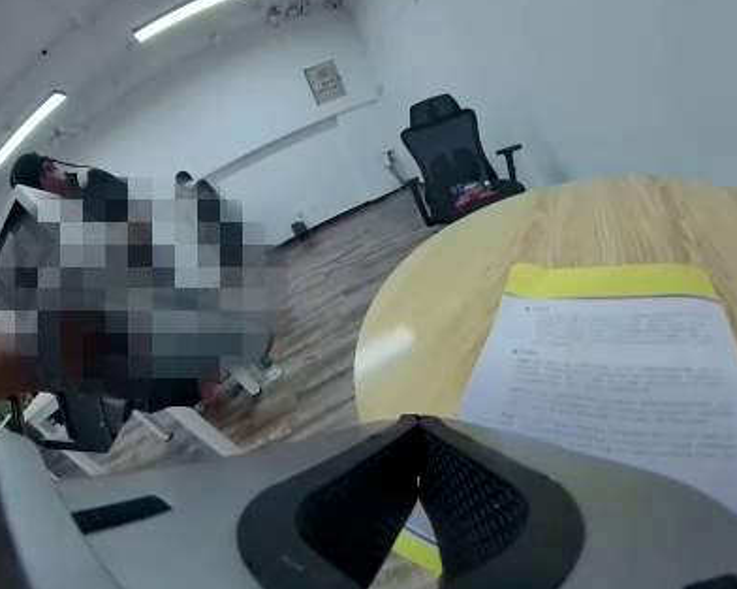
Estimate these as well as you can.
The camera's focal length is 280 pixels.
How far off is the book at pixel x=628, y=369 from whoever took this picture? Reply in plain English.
The distance between the lens and the book at pixel x=628, y=369 is 12.9 cm.
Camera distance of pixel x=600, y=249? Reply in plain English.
In this image, the depth of pixel x=600, y=249 is roughly 25.0 cm.
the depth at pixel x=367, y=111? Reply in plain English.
From the viewpoint of this photo, pixel x=367, y=111 is 376.6 cm away.
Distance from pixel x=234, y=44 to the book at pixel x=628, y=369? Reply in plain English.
The direct distance between the book at pixel x=628, y=369 and pixel x=234, y=44 works out to 491.4 cm.
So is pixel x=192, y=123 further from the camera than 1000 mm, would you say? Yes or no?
Yes.
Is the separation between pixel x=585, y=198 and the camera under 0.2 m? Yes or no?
No.
